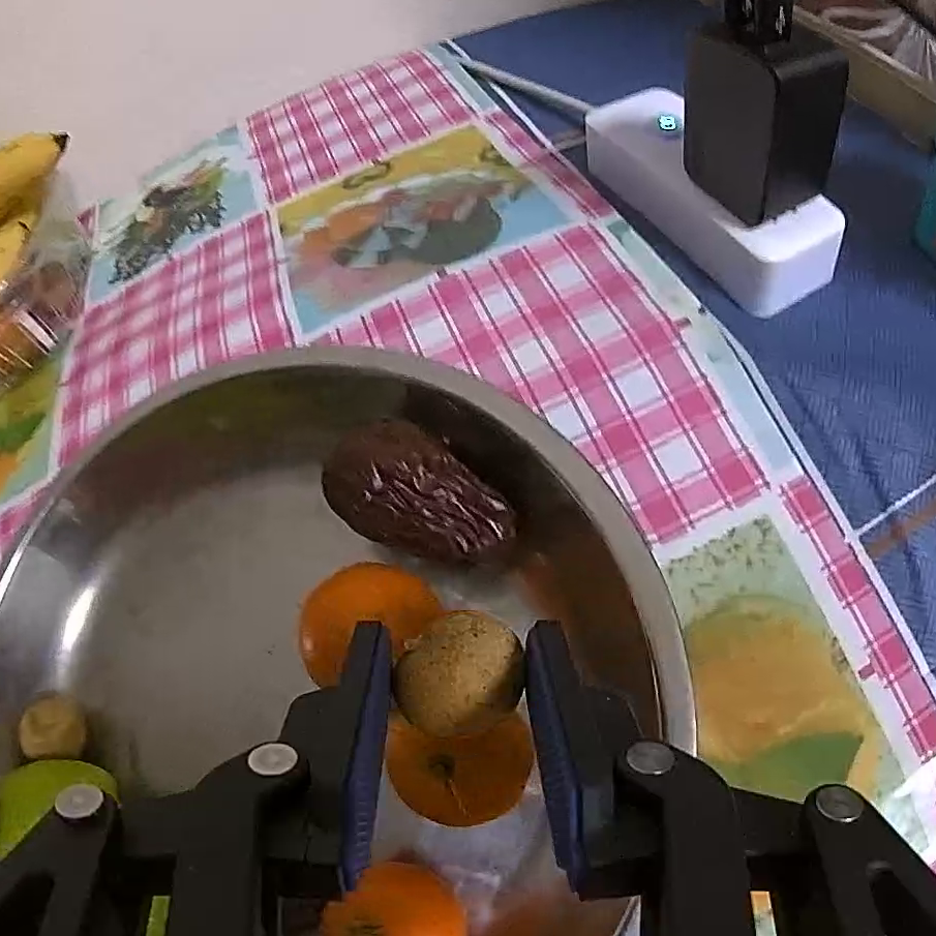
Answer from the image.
Prompt: To list the green apple after the white power strip when naming things across the image from one edge to the other, which edge, right or left, do you begin at?
Response: right

Prompt: If the robot turned its wrist camera as little as possible so that the small yellowish fruit at [52, 724] just slipped out of view, would it turn right or left?
Response: right

Prompt: If depth keying removed only the more distant of the small brownish-yellow fruit at [460, 672] and the white power strip, would the white power strip disappear from the picture?
Response: yes

Prompt: Does the dark scaly fruit at [419, 507] sit sideways between the green apple and the image's left edge?
Response: no

Prompt: To stop the white power strip from being pushed sideways into the small yellowish fruit at [52, 724], which side of the white power strip should a stopper go on, right or left, as the camera sees it?
Response: left

Prompt: In a selfie-style mirrored version of this photo, is the round steel bowl at [124, 512] on the right side?
Response: yes

